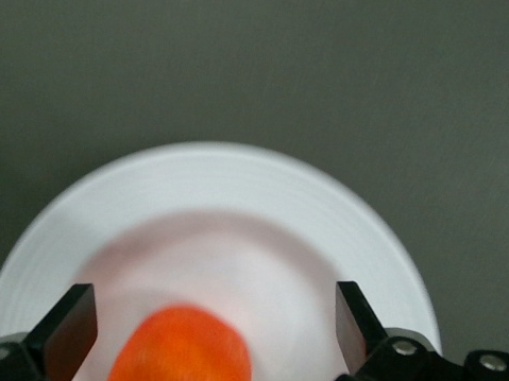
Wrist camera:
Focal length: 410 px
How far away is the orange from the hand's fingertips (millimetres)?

29

